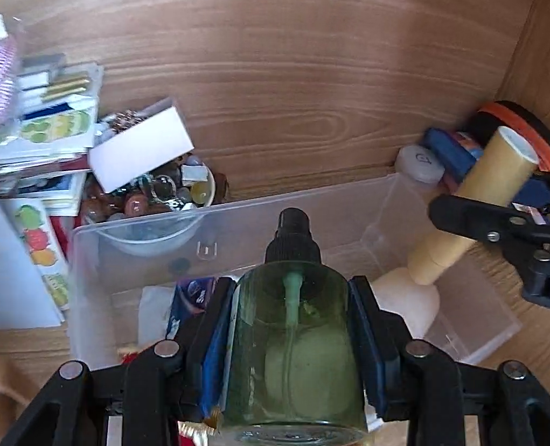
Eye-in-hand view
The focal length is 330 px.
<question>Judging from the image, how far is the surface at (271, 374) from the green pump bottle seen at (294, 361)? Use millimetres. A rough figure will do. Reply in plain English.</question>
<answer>Roughly 7 millimetres.</answer>
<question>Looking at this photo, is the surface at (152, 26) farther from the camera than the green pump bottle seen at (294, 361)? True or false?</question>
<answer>true</answer>
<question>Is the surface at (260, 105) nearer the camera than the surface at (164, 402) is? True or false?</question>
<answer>false</answer>
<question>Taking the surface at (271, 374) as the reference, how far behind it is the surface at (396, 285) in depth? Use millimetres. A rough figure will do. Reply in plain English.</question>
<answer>Something like 128 millimetres.</answer>
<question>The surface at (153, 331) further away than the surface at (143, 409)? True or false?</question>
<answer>true</answer>
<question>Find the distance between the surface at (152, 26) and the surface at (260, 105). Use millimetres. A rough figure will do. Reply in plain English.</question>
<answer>125 millimetres</answer>
